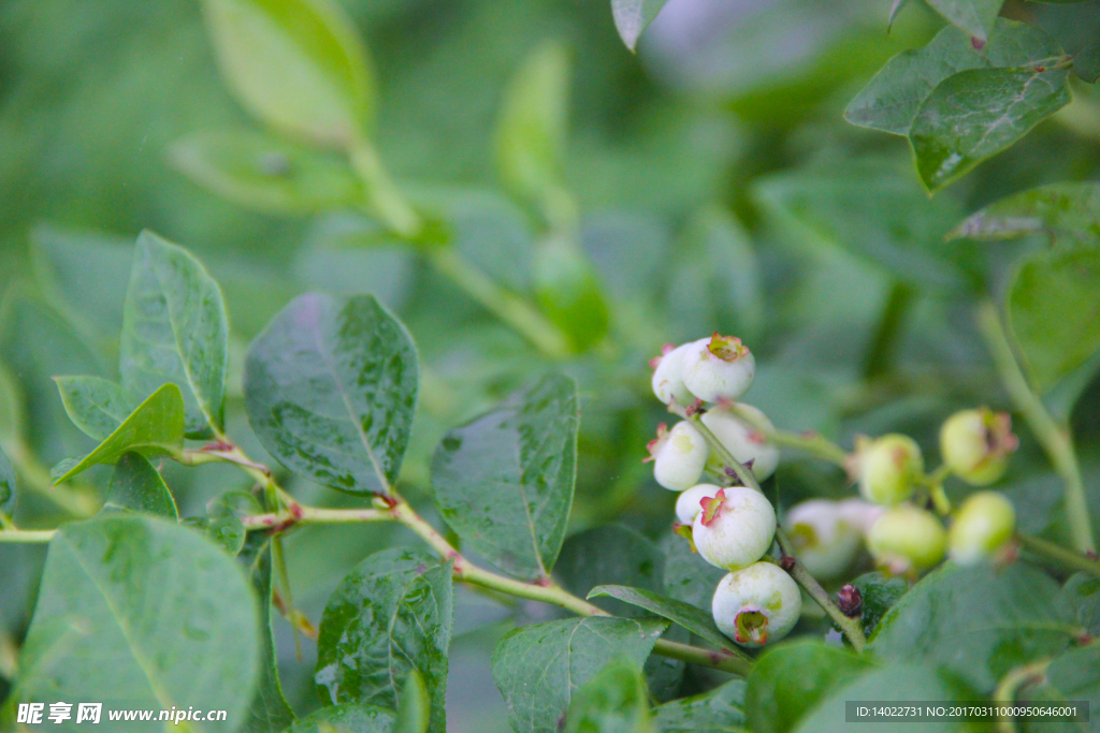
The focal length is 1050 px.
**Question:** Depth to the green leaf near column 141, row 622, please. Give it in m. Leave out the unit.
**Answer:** 0.130

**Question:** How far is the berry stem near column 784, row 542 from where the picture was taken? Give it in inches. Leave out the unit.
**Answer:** 5.6

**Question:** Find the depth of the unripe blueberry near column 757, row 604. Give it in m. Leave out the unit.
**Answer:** 0.138

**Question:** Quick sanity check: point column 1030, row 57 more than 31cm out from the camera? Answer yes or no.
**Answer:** no

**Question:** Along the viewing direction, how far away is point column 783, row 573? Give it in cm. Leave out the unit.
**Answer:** 14.0

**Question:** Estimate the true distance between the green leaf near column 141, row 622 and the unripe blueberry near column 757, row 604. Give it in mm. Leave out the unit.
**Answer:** 79

